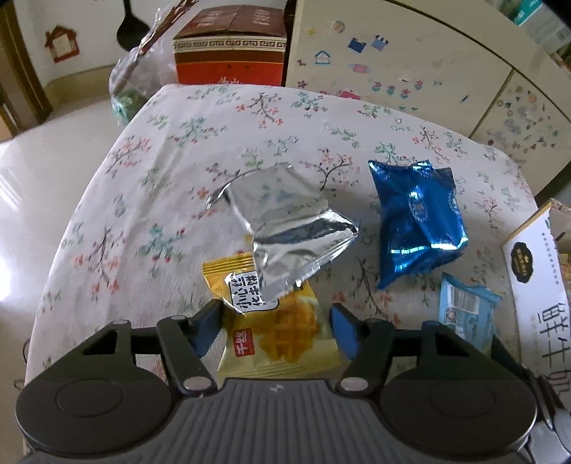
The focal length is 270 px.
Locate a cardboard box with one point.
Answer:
[532, 271]

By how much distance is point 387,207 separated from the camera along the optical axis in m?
0.162

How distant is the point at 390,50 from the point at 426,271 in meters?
0.236

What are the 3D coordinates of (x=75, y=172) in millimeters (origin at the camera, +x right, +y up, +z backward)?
(-553, 198, -553)

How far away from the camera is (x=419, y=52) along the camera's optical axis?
20.6 centimetres

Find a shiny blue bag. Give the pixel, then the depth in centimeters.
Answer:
(417, 222), 14.8 centimeters

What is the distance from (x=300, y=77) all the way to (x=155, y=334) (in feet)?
0.992

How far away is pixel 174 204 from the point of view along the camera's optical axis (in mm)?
198

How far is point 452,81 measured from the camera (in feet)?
0.733

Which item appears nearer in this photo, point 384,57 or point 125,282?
point 125,282

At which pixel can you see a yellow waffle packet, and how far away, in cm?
[274, 321], 13.3 cm

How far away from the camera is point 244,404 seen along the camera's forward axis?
5.4 centimetres

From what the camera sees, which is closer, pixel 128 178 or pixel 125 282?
pixel 125 282

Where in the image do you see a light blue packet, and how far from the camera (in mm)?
(464, 310), 158 mm

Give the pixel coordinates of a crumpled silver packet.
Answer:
(288, 232)

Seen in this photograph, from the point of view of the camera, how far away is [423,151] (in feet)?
0.840

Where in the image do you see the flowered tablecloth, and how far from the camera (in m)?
(171, 150), 0.225 m

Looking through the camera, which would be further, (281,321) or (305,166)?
(305,166)

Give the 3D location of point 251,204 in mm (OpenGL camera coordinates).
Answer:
(-17, 26, -167)

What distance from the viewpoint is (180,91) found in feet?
0.898

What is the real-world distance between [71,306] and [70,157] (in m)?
0.693

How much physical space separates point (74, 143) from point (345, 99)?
2.609ft

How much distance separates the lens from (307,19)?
199mm
